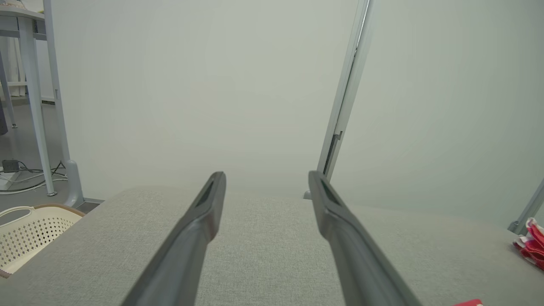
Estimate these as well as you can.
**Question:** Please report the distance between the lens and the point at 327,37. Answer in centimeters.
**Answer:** Its depth is about 68.1 centimeters.

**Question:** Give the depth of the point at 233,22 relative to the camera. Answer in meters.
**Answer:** 0.657 meters or so.

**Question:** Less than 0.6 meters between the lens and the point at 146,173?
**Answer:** No.

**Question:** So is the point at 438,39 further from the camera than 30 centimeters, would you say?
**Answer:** Yes.

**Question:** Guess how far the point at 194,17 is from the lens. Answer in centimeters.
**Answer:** I'd estimate 64.8 centimeters.

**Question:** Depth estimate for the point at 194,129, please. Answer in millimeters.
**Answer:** 778 millimeters from the camera.

